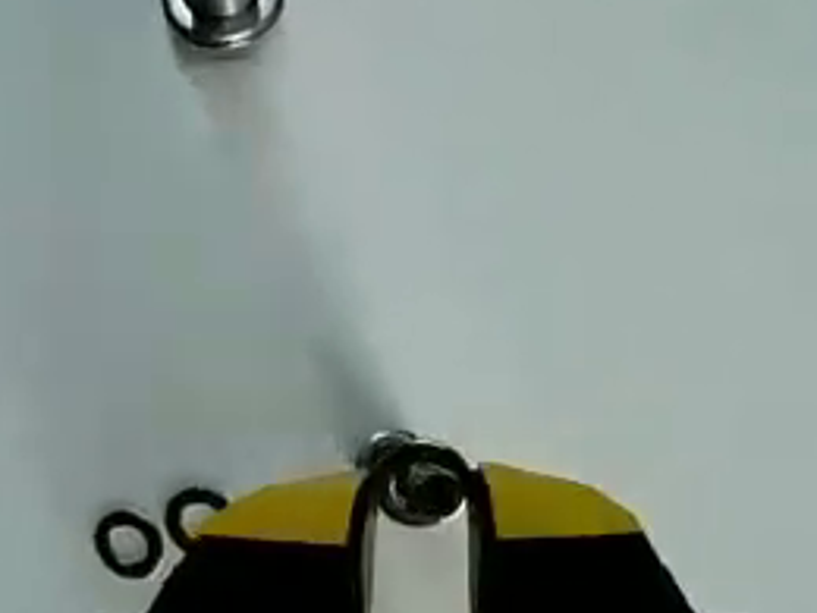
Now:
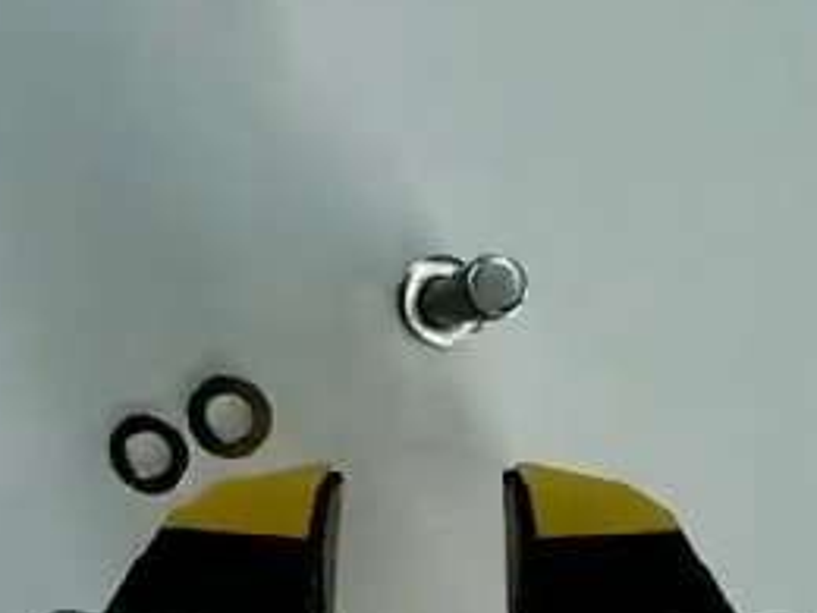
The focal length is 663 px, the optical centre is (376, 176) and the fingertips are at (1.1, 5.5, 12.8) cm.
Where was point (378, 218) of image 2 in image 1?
[353, 369]
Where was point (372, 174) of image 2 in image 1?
[354, 320]
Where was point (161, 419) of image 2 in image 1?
[142, 517]
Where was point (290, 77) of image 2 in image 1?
[282, 231]
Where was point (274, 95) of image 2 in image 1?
[267, 247]
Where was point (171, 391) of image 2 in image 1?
[151, 494]
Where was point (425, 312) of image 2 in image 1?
[380, 458]
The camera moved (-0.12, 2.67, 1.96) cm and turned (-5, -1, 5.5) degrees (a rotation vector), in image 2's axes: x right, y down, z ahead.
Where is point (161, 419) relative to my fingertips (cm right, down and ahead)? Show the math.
Same point in image 1: (142, 517)
Lens distortion: too large to triangulate
Depth ≈ 14.2 cm
Right of the camera ≈ -5.0 cm
Down from the camera ≈ 5.7 cm
Offset = (right, down, depth) - fingertips = (-5.0, 5.7, 14.2) - (1.1, 5.5, 12.8) = (-6.1, 0.2, 1.4) cm
Between the fingers? no
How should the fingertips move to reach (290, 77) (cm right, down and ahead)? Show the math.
Same point in image 1: (282, 231)
Lens distortion: small
With the camera's turn undone = (282, 231) rotated by (5, 1, -5.5) degrees = (297, 181)
Shift in y = 181 - 77 = 104 px
Pixels from centre = 181 - 176 = 5 px
Depth = (focal length × move down - pixels from centre × move ahead) / shift = (663 × 2.67 - 5 × 1.96) / 104 = (1770.21 - 9.8) / 104 = 1760.41 / 104 = 16.9 cm
Right of the camera = (x - centre x) × depth / focal length = (290 - 376) × 16.9 / 663 = -2.2 cm
Down from the camera = (y - centre y) × depth / focal length = (77 - 176) × 16.9 / 663 = -2.5 cm
Offset = (right, down, depth) - fingertips = (-2.2, -2.5, 16.9) - (1.1, 5.5, 12.8) = (-3.3, -8.0, 4.1) cm
Between the fingers? no
